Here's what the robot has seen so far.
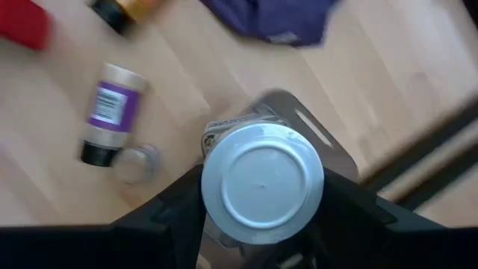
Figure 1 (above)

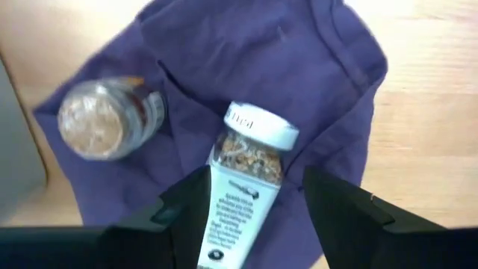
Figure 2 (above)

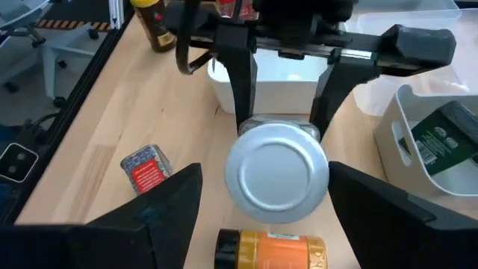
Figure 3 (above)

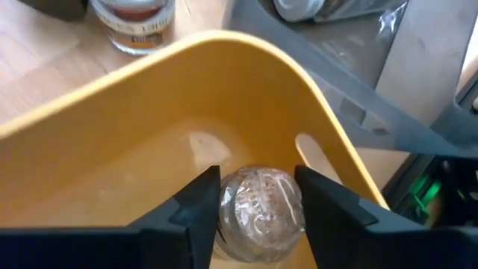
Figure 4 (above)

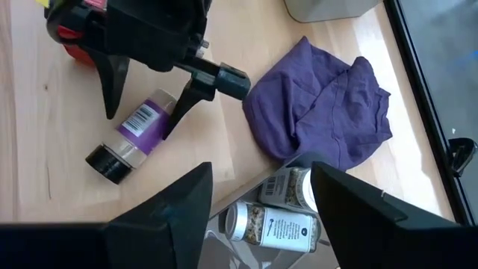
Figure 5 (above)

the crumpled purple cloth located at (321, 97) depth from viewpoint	14.6 inches
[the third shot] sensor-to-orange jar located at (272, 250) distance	9.5 inches
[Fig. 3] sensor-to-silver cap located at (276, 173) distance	3.9 inches
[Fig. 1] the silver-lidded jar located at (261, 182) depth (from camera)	3.2 inches
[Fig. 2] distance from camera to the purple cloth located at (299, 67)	6.0 inches
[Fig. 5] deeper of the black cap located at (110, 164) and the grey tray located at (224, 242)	the grey tray
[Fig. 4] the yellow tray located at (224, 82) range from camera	4.1 inches
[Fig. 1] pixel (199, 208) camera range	2.9 inches
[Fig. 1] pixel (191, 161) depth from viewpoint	12.5 inches
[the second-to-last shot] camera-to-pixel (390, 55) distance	8.0 inches
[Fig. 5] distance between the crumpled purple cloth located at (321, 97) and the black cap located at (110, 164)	11.9 inches
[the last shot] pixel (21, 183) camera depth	10.1 inches
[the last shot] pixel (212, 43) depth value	14.2 inches
